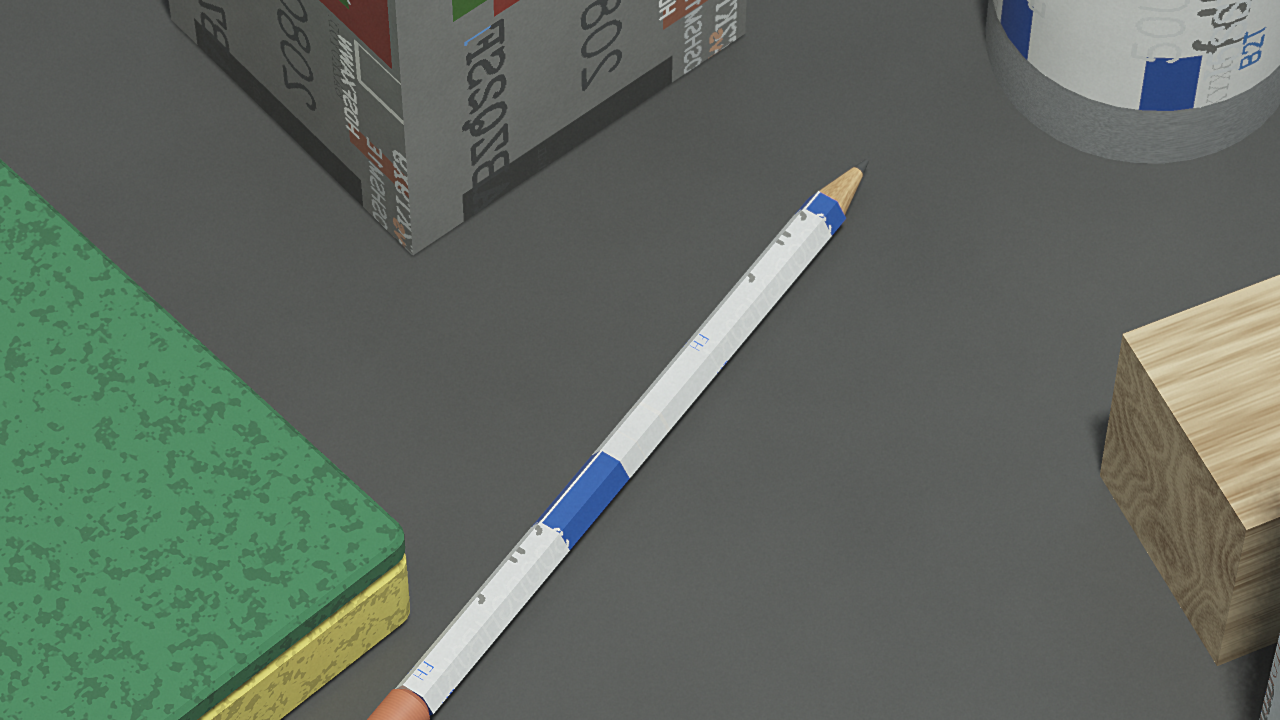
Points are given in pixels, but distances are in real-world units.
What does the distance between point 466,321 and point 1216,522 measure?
0.139 m

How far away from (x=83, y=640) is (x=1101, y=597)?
0.167 metres

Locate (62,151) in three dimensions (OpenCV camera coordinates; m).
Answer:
(-0.102, -0.037, 0.757)

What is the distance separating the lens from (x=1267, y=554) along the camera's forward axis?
2.205ft

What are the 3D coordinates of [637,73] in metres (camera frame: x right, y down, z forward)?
(0.000, -0.051, 0.754)

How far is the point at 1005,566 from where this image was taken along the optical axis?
707 mm

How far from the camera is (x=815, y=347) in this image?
732 mm

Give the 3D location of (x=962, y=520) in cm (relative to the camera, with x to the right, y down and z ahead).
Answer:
(5.4, 2.7, 71.2)

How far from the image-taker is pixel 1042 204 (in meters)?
0.750

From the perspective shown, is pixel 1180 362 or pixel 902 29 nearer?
pixel 1180 362

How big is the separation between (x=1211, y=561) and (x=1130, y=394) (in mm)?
30

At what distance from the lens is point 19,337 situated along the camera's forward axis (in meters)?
0.702

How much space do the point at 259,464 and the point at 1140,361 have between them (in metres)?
0.142

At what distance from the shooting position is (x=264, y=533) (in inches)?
26.79

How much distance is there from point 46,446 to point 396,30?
8.8 centimetres

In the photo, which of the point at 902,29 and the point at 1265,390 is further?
the point at 902,29

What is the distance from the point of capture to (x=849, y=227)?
74.7cm

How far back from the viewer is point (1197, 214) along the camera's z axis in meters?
0.749

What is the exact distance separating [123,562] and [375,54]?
0.095 metres

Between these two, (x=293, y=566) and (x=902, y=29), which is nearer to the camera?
(x=293, y=566)

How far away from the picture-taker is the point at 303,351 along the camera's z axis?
0.732m
